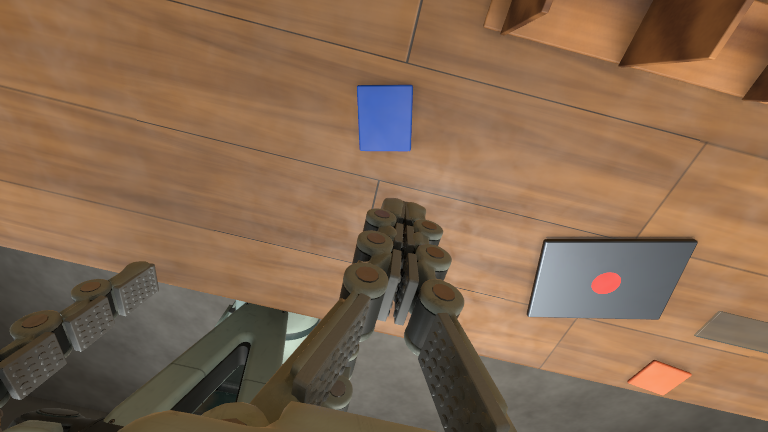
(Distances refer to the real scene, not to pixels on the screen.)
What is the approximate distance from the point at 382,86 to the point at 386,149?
66mm

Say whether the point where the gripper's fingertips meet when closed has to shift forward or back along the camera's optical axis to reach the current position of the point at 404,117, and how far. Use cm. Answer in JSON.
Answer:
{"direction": "forward", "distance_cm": 15.2}

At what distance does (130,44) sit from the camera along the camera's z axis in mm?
295

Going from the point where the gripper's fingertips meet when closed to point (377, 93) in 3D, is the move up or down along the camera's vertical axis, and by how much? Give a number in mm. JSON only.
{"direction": "up", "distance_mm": 138}

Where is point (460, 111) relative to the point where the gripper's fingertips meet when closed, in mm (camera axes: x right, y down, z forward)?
(75, -122, 150)

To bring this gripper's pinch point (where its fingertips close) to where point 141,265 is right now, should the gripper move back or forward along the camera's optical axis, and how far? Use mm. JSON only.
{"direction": "forward", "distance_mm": 19}

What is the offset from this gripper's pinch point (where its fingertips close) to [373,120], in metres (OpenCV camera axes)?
(-0.020, -0.114, 0.156)

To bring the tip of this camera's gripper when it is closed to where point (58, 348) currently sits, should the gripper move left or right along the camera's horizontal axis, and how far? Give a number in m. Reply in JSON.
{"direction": "left", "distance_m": 0.160}

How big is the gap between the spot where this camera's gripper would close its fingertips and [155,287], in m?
0.164

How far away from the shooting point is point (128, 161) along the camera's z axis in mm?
353

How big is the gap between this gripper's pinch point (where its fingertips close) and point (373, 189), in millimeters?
201

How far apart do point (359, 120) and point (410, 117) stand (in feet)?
0.185

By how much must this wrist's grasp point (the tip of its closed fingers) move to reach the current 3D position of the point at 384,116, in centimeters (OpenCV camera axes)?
(-0.8, -11.7, 15.3)

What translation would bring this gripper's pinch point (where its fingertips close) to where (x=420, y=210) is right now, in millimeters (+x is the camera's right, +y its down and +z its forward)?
(11, -11, 1)

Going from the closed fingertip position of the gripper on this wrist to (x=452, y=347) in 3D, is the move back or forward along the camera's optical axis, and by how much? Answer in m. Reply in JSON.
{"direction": "back", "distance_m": 0.074}

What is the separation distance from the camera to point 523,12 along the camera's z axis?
21.5cm

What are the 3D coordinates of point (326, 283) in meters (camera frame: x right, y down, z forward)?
(-0.086, 0.101, 0.414)

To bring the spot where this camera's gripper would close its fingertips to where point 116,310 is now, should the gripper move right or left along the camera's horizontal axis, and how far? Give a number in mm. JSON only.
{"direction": "left", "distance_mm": 164}

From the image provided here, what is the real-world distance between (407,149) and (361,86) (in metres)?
0.083

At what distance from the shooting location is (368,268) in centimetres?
9.3
